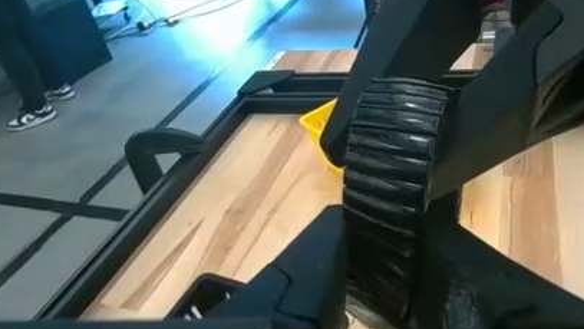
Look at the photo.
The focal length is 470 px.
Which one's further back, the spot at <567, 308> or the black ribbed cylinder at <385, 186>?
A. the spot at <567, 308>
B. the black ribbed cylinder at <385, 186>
B. the black ribbed cylinder at <385, 186>
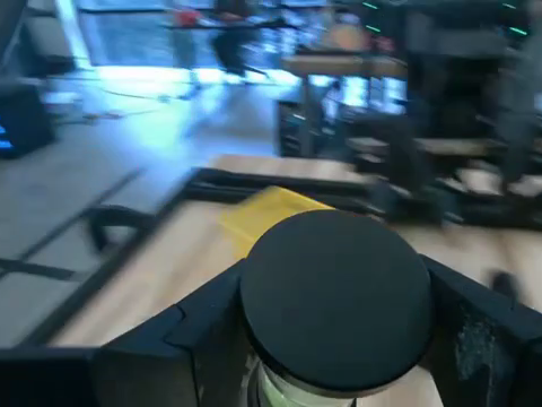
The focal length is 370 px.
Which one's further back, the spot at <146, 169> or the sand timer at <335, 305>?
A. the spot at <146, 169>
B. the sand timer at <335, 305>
A. the spot at <146, 169>
